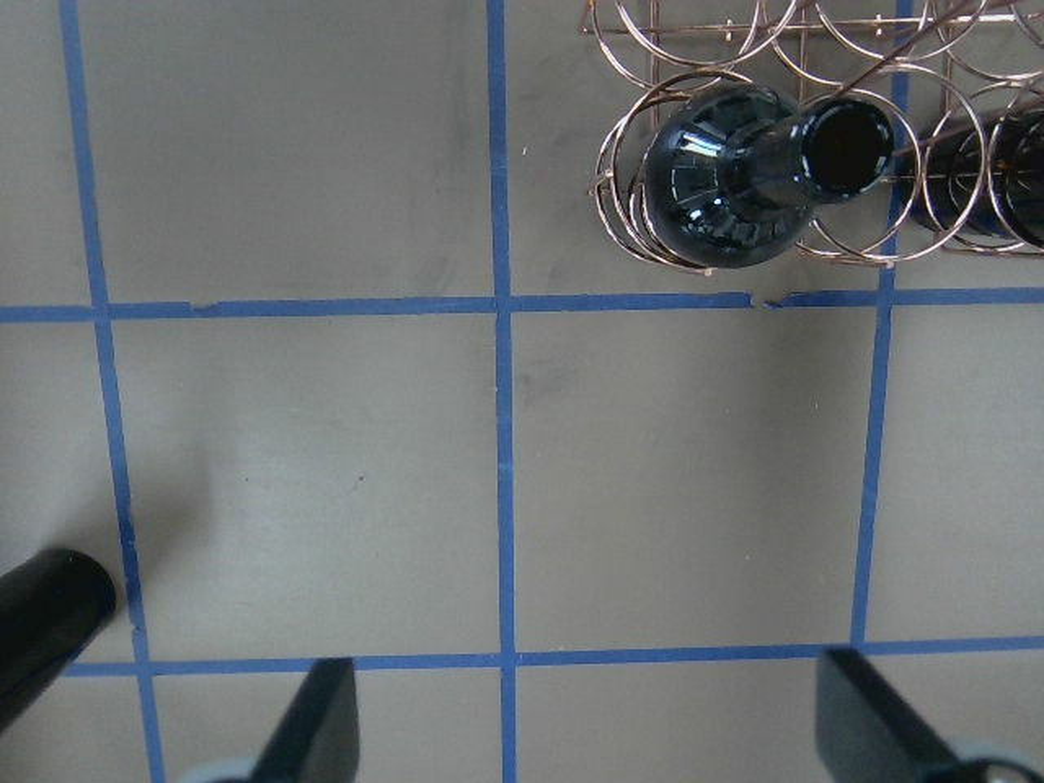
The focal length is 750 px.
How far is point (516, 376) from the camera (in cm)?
47.2
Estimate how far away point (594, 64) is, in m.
0.44
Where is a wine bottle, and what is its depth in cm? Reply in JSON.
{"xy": [741, 167], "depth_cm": 25.8}
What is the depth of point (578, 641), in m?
0.51
